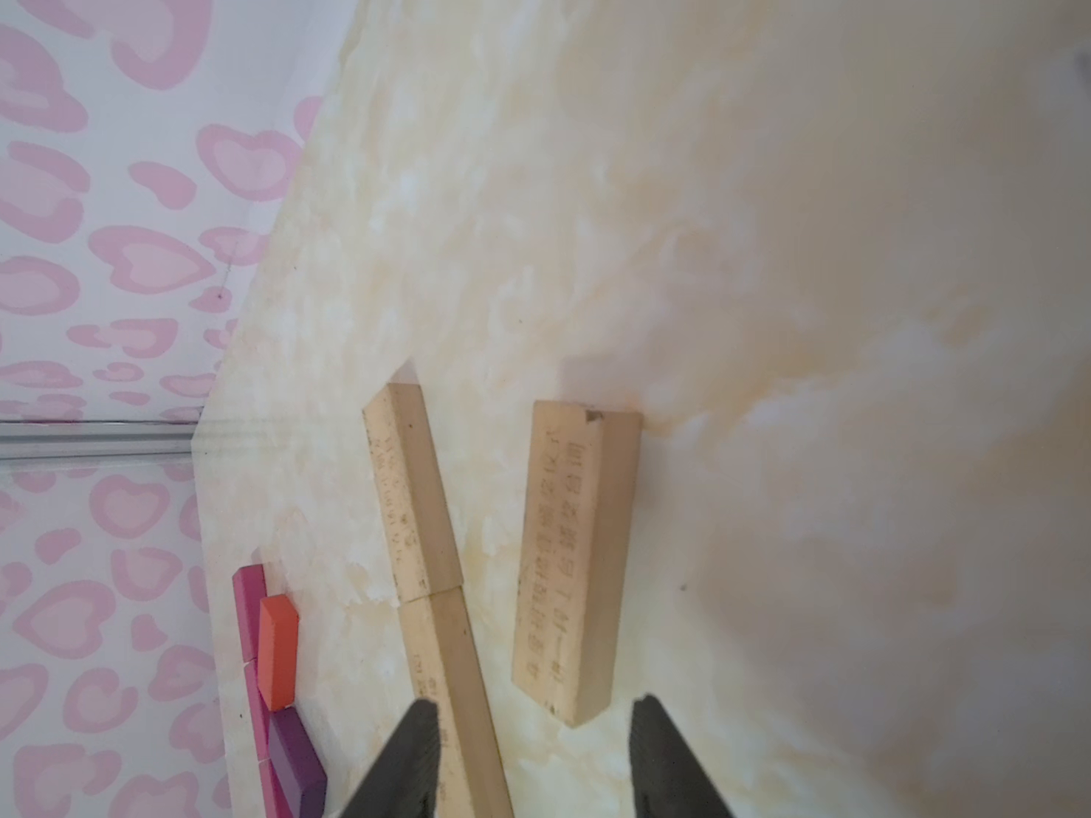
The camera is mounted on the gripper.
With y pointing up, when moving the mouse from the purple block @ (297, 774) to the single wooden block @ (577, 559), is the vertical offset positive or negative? positive
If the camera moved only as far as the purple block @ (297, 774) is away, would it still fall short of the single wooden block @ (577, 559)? no
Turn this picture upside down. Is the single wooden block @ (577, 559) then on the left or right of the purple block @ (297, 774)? left
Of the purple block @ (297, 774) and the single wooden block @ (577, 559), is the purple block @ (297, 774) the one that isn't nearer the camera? yes
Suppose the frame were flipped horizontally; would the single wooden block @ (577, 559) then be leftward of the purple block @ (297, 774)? yes
